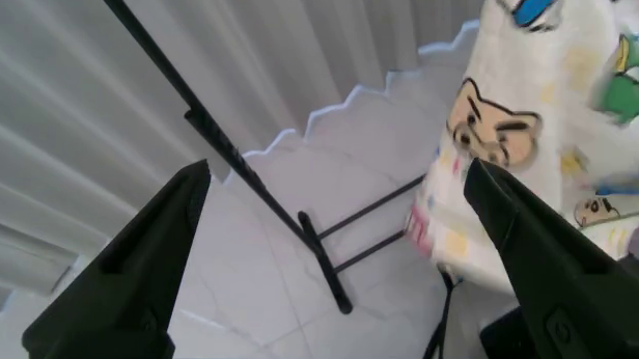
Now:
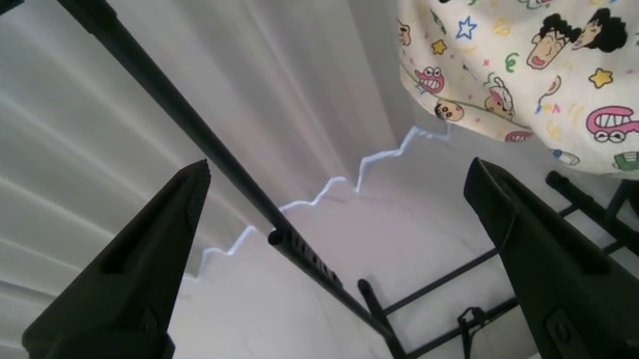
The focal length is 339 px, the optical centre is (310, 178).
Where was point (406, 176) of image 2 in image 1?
[347, 127]
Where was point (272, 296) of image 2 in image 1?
[223, 230]
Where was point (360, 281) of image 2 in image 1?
[300, 213]
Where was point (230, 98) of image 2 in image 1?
[182, 40]
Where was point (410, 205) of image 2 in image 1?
[349, 151]
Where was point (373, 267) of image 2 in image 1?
[314, 202]
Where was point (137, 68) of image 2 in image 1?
moved
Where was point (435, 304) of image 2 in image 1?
[361, 228]
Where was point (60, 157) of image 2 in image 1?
[22, 84]
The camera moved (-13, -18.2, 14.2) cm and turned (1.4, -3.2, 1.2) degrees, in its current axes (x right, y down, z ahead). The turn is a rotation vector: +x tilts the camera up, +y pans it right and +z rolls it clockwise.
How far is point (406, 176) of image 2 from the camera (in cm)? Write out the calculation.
Same point in image 1: (347, 127)
Lens distortion: small
Without the rotation = (347, 127) rotated by (-1.4, 3.2, -1.2) degrees = (365, 134)
Disparity in y = 134 − 176 = -42 px
Pixels from centre = 134 − 178 = -44 px
Depth = (focal length × move down − pixels from centre × move ahead) ÷ disparity = (339 × (-18.2) − (-44) × 14.2) ÷ (-42) = (-6169.8 − (-624.8)) ÷ (-42) = -5545 ÷ (-42) = 132.0 cm
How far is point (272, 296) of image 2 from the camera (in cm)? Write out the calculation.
Same point in image 1: (223, 230)
Lens distortion: small
Without the rotation = (223, 230) rotated by (-1.4, 3.2, -1.2) degrees = (244, 239)
Disparity in y = 239 − 296 = -57 px
Pixels from centre = 239 − 178 = 61 px
Depth = (focal length × move down − pixels from centre × move ahead) ÷ disparity = (339 × (-18.2) − 61 × 14.2) ÷ (-57) = (-6169.8 − 866.2) ÷ (-57) = -7036 ÷ (-57) = 123.4 cm
